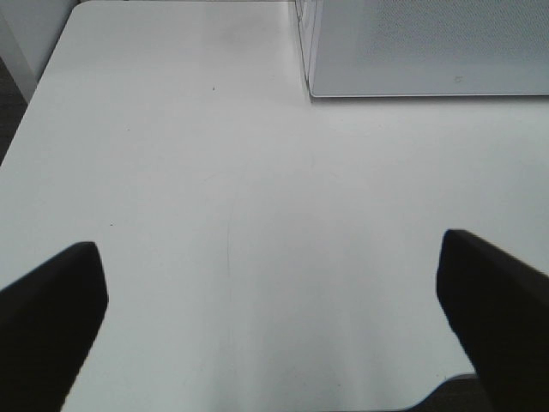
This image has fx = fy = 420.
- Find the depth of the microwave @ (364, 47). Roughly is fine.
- 48 cm or so.
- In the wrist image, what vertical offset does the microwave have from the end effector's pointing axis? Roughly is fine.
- About 5 cm up.
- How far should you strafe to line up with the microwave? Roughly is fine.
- 11 cm to the right.
